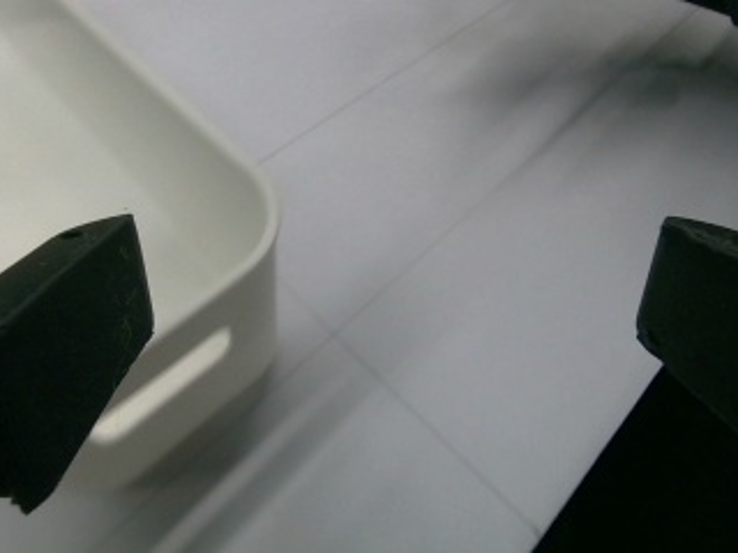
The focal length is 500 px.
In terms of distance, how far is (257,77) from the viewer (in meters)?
0.280

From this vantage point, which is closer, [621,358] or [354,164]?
[621,358]

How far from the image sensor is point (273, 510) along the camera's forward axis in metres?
0.176

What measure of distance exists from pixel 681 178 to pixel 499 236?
11.4cm

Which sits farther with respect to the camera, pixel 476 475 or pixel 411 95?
pixel 411 95

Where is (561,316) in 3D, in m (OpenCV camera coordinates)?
(0.086, 0.018, 0.223)

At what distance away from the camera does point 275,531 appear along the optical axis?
0.173 meters

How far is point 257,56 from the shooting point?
28.8 cm

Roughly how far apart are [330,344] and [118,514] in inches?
3.81

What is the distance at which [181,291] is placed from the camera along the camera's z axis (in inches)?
8.26

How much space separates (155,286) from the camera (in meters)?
0.210

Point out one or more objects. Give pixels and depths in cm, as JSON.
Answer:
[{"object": "white bin", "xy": [47, 183], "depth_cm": 23.1}]

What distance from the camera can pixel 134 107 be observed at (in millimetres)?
170

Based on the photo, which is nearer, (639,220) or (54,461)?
(54,461)

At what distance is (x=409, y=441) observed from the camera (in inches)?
7.56

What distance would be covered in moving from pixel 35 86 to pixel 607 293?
30.5 centimetres

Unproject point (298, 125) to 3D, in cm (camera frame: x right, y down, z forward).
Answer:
(-3.7, -8.0, 26.5)

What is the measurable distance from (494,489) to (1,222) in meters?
0.237
